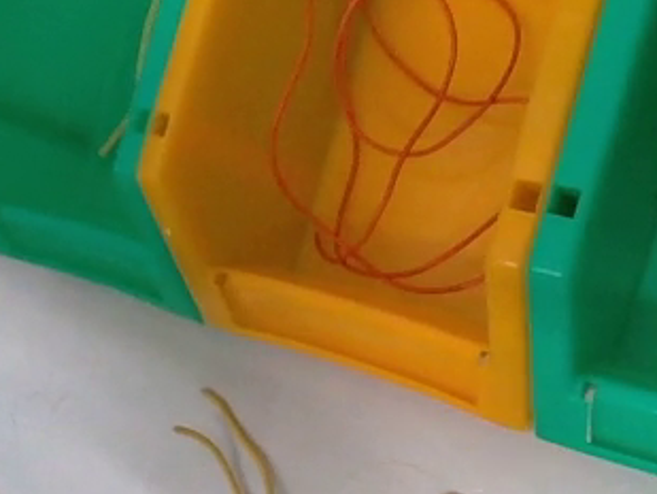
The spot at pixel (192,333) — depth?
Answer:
Approximately 33 cm.
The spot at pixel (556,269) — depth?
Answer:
Approximately 18 cm.
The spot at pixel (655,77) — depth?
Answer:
Approximately 20 cm.
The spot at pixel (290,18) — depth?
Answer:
Approximately 28 cm.
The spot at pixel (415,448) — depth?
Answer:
Approximately 28 cm.
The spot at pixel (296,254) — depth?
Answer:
Approximately 30 cm.
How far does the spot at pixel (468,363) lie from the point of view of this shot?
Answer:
Approximately 23 cm.
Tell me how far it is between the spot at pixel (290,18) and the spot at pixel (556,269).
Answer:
14 cm or so.
